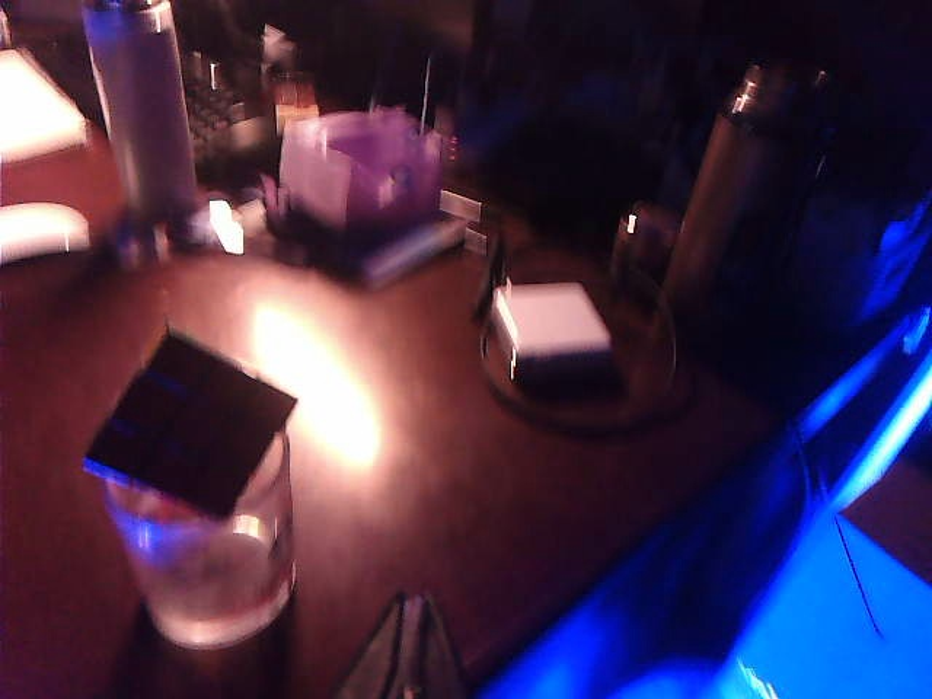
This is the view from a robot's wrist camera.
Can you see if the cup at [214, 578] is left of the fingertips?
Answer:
Yes.
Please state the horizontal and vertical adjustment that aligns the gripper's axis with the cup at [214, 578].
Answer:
Left by 10.9 cm, then down by 16.1 cm.
